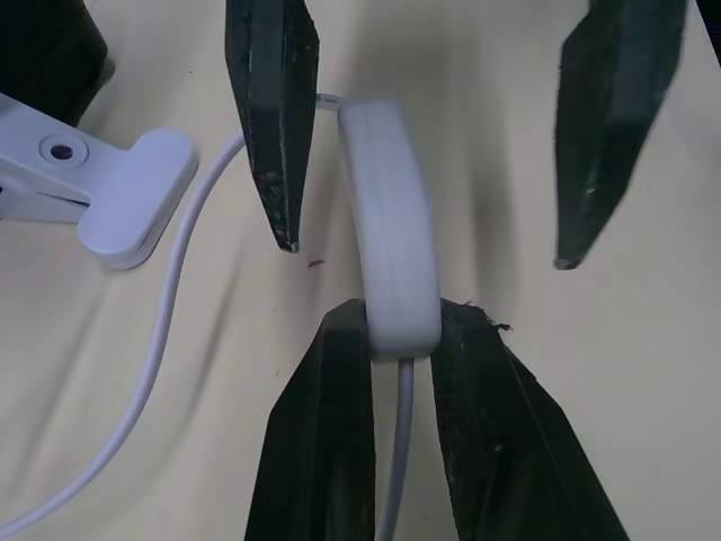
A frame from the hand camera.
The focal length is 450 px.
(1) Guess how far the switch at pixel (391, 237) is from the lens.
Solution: about 80 millimeters
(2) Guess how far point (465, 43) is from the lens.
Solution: about 232 millimeters
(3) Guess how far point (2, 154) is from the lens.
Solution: about 178 millimeters
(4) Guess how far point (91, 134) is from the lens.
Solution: about 240 millimeters
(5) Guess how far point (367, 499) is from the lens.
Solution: about 62 millimeters
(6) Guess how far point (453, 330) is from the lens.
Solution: about 76 millimeters
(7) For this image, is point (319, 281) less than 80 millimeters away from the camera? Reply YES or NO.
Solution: NO
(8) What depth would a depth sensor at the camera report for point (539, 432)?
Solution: about 62 millimeters
